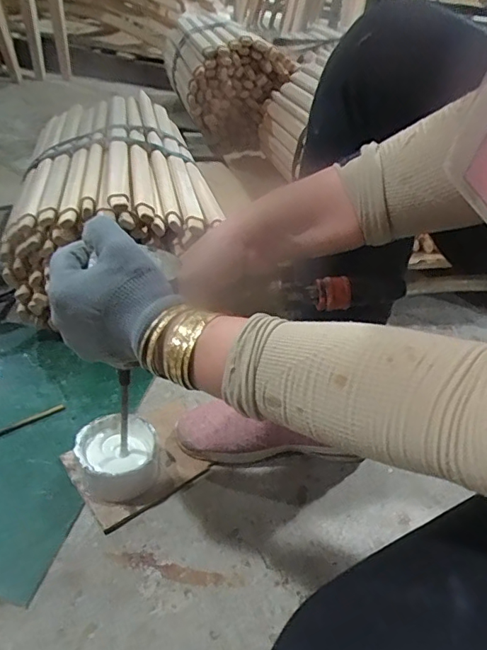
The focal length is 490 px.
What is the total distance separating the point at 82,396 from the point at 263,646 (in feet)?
1.195

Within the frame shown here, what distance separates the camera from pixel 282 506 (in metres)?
0.541

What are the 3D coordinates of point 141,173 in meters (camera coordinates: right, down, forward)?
(-0.147, -0.220, 0.705)

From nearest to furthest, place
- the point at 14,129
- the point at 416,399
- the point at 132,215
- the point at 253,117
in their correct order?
the point at 416,399 < the point at 132,215 < the point at 253,117 < the point at 14,129

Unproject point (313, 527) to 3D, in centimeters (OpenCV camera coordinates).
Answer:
(7.6, 21.8, 52.7)

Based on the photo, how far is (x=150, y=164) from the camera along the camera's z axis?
0.738m

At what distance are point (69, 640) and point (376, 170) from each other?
1.511 ft

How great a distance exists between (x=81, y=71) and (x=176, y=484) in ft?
6.907

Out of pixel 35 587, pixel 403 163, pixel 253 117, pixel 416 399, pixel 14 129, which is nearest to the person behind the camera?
pixel 416 399

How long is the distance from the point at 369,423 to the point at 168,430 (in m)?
0.407

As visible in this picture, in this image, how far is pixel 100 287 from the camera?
0.327 m

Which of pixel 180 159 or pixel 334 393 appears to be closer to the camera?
pixel 334 393

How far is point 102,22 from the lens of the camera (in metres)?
2.465

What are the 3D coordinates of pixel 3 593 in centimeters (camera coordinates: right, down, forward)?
(-22.1, 24.8, 45.0)

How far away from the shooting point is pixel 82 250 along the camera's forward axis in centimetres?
37.8

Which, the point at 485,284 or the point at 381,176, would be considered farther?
the point at 485,284

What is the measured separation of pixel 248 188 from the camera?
38.79 inches

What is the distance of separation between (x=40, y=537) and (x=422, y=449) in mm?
420

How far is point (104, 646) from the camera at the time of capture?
16.63 inches

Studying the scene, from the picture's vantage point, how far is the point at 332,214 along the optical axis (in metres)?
0.355

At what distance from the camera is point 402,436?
0.742 ft

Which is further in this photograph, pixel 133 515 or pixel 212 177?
pixel 212 177

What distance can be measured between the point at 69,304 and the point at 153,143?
1.827 ft
